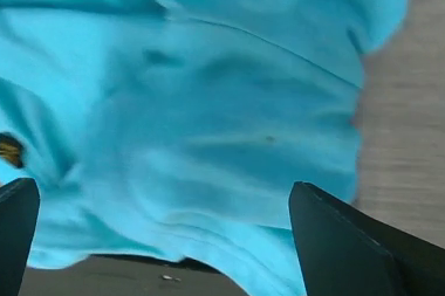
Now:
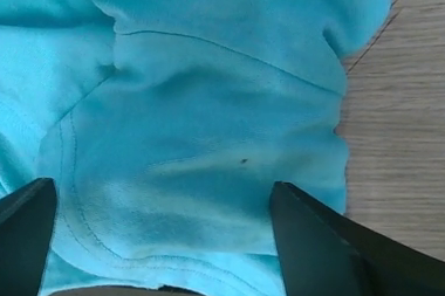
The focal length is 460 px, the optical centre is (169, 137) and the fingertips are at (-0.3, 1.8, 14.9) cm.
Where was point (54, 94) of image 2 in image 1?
[104, 73]
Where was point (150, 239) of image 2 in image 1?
[183, 203]
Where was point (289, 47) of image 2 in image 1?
[317, 43]
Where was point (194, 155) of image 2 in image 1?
[226, 131]
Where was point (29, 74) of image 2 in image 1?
[84, 54]
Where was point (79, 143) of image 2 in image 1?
[123, 118]
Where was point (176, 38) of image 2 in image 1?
[219, 28]
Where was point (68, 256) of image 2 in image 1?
[107, 217]
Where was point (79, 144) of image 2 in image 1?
[123, 119]
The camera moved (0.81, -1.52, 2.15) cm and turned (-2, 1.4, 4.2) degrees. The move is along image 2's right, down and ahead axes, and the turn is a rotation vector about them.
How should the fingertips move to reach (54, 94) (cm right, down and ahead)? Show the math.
In image 1: (104, 73)
Lens distortion: small
With the camera's turn undone = (104, 73) rotated by (2, -1.4, -4.2) degrees = (87, 62)
Parallax in x = 87 - 54 = 33 px
Pixels from centre = 87 - 169 = -82 px
Depth = (focal length * move right - pixels from centre * move ahead) / parallax = (460 * 0.81 - (-82) * 2.15) / 33 = (372.6 - (-176.3)) / 33 = 548.9 / 33 = 16.6 cm
Right of the camera = (x - centre x) * depth / focal length = (54 - 169) * 16.6 / 460 = -4.2 cm
Down from the camera = (y - centre y) * depth / focal length = (94 - 137) * 16.6 / 460 = -1.6 cm
From the fingertips = (right, down, depth) - fingertips = (-4.2, -1.6, 16.6) - (-0.3, 1.8, 14.9) = (-3.9, -3.4, 1.7) cm
Between the fingers? no
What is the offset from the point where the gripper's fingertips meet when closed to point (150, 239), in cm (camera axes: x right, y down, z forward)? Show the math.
In image 1: (183, 203)
Lens distortion: small
With the camera's turn undone = (183, 203) rotated by (2, -1.4, -4.2) degrees = (176, 186)
Parallax in y = 186 - 239 = -53 px
Pixels from centre = 186 - 137 = 49 px
Depth = (focal length * move down - pixels from centre * move ahead) / parallax = (460 * (-1.52) - 49 * 2.15) / (-53) = (-699.2 - 105.35) / (-53) = -804.55 / (-53) = 15.2 cm
Right of the camera = (x - centre x) * depth / focal length = (150 - 169) * 15.2 / 460 = -0.6 cm
Down from the camera = (y - centre y) * depth / focal length = (239 - 137) * 15.2 / 460 = 3.4 cm
From the fingertips = (right, down, depth) - fingertips = (-0.6, 3.4, 15.2) - (-0.3, 1.8, 14.9) = (-0.3, 1.6, 0.3) cm
Between the fingers? maybe
